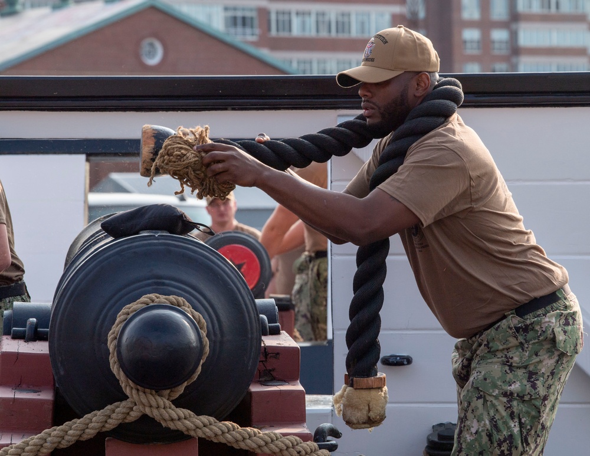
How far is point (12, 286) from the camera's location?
383 centimetres

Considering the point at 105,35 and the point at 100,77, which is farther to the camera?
the point at 105,35

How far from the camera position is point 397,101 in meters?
2.68

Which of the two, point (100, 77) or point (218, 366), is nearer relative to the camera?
point (218, 366)

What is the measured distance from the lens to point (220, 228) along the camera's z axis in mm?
6188

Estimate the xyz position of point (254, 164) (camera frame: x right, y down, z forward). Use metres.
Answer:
(-0.12, -0.18, 2.43)

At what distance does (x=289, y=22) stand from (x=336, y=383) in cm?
5234

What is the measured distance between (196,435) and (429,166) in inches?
39.2

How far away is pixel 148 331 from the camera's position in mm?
2152

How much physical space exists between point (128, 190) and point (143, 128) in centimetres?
490

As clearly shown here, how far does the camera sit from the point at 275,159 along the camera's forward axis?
9.01ft

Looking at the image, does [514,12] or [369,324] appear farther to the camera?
[514,12]

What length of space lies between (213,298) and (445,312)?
0.75 meters

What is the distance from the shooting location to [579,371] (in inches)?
149

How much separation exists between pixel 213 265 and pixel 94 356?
409 mm

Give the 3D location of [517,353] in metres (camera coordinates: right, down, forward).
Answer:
(0.66, 0.37, 2.51)

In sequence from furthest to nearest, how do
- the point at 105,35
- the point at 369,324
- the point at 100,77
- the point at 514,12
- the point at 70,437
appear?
1. the point at 514,12
2. the point at 105,35
3. the point at 100,77
4. the point at 369,324
5. the point at 70,437

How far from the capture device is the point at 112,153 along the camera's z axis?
3.96m

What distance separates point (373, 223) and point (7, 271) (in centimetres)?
204

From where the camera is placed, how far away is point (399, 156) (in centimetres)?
259

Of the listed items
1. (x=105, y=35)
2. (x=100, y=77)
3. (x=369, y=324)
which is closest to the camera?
(x=369, y=324)

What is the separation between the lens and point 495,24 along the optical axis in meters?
59.3

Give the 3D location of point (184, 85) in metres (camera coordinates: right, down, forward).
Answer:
(-0.51, -0.66, 3.90)
